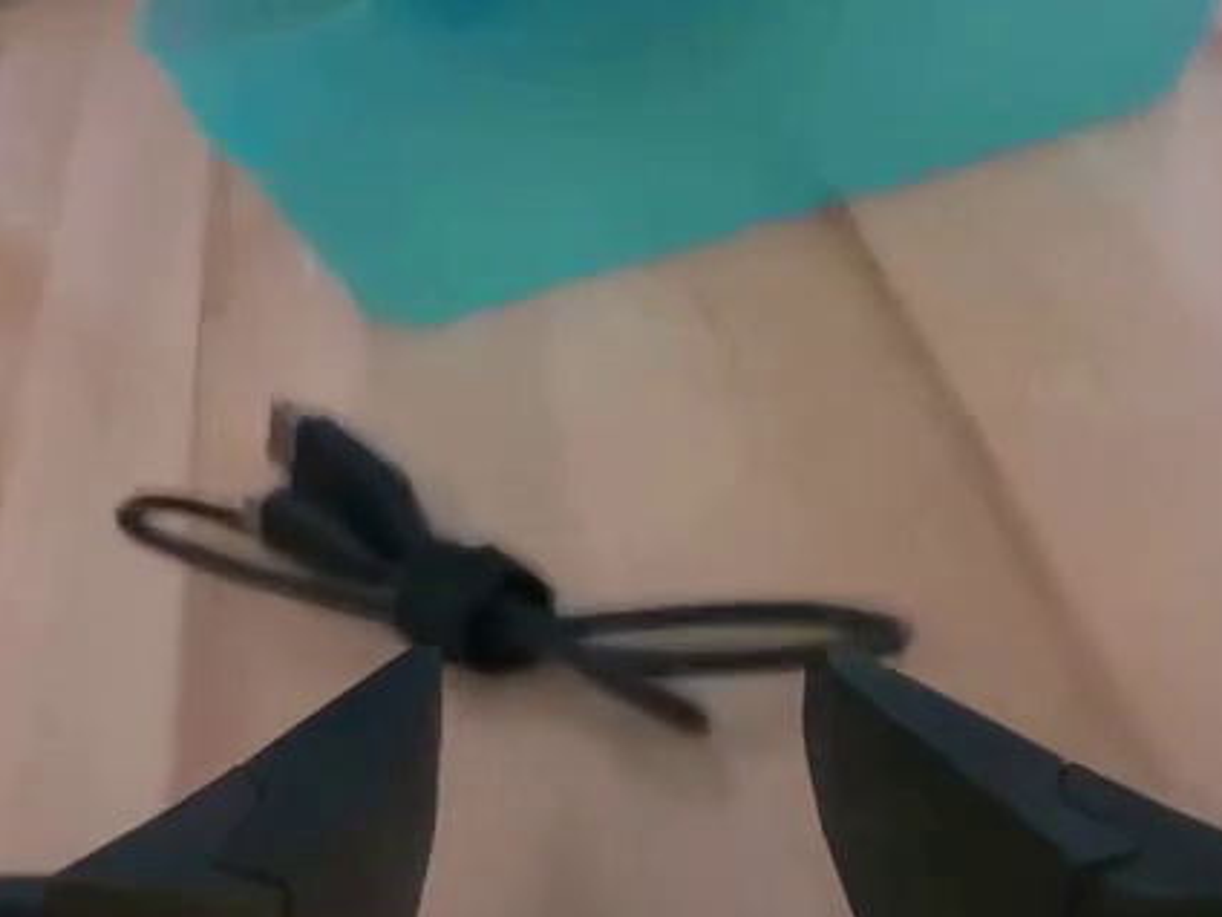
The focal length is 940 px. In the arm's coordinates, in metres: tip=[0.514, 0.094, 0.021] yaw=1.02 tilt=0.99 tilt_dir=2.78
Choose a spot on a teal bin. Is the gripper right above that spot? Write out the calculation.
Teal bin: pixel (497, 145)
Where the gripper would land: (672, 769)
Offset right in the image ≈ -0.015 m
Offset up in the image ≈ 0.094 m
Image right, in the arm's axes = (cos(yaw), sin(yaw)) = (cos(1.02), sin(1.02)) = (0.523, 0.852)
Image up, in the arm's axes = (-sin(yaw), cos(yaw)) = (-0.852, 0.523)
Move = offset right · image right + offset up · image up = -0.015 · (0.523, 0.852) + 0.094 · (-0.852, 0.523) = (-0.088, 0.036) m
Goal = tip + move = (0.514, 0.094) + (-0.088, 0.036) = (0.426, 0.130) m
Length of the move = √((-0.088)² + 0.036²) = 0.095 m
Lined up (within 0.02 m)? 0.095 ≥ 0.02, so no
